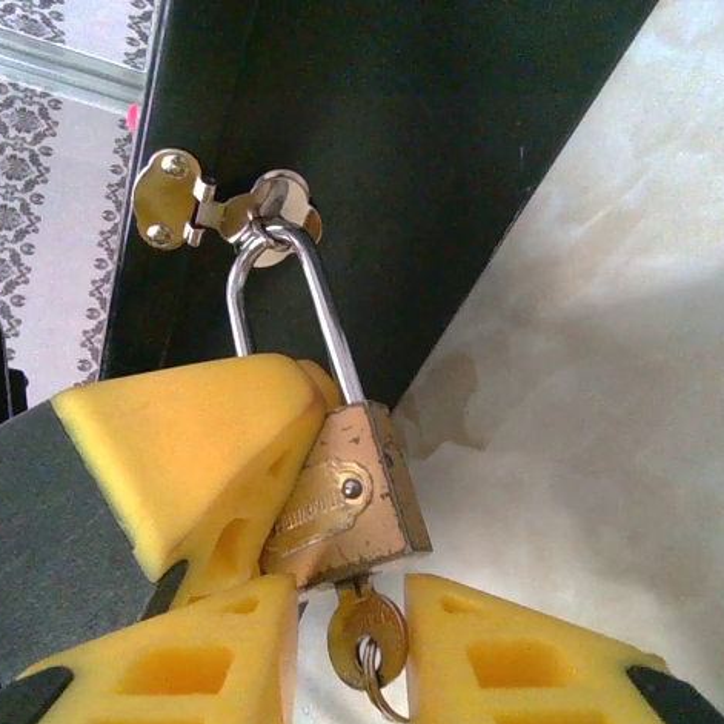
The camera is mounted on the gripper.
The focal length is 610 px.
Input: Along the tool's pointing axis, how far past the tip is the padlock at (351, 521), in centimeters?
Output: 0.8 cm
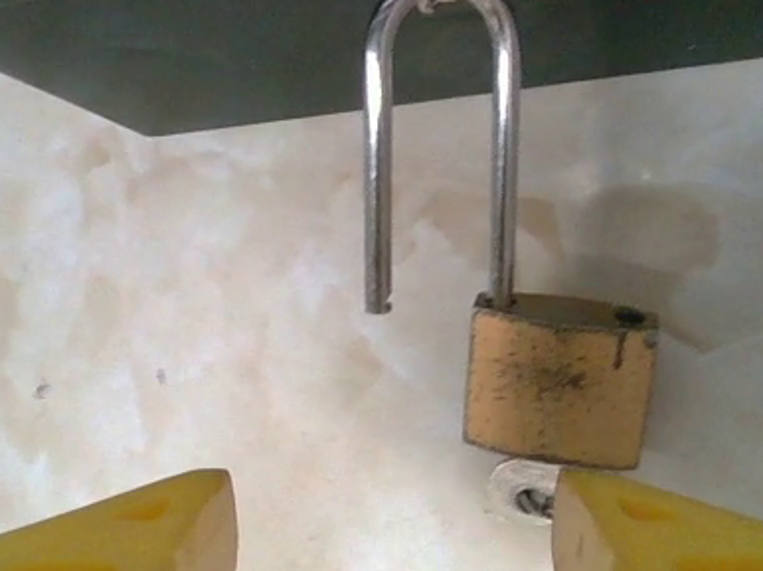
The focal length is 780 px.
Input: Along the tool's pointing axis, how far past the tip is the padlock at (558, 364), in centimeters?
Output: 3.3 cm
